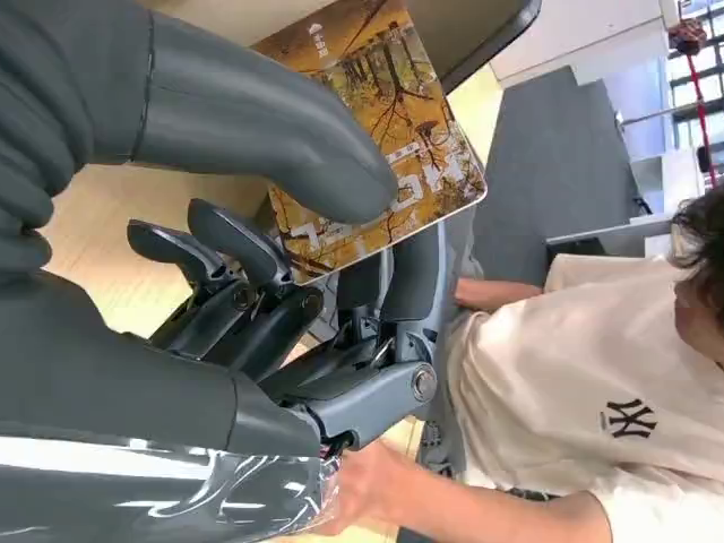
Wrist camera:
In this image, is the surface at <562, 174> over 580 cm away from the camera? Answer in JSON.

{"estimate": false}

